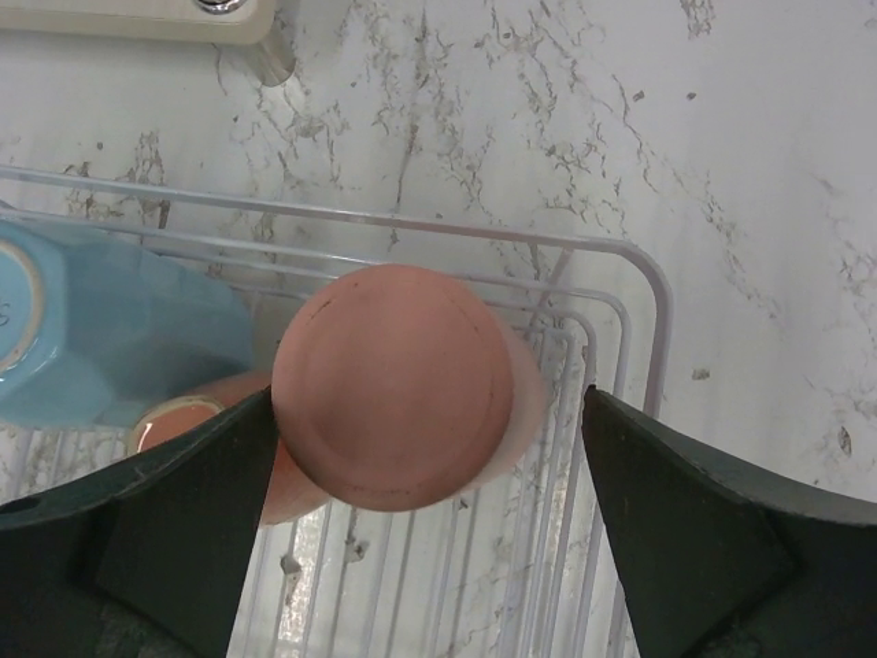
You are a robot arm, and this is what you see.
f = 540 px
(1) Would the gripper be moving away from the blue cup located at (125, 331) if it traveled left? Answer yes or no.
Solution: no
(2) Which side of the pink cup located at (391, 385) is the blue cup located at (125, 331) on in the image, left or right?
Solution: left
(3) The pink cup located at (391, 385) is fixed in place. Closer to the camera or farther from it: which way does the blue cup located at (125, 331) have to go to reach it?
Solution: closer
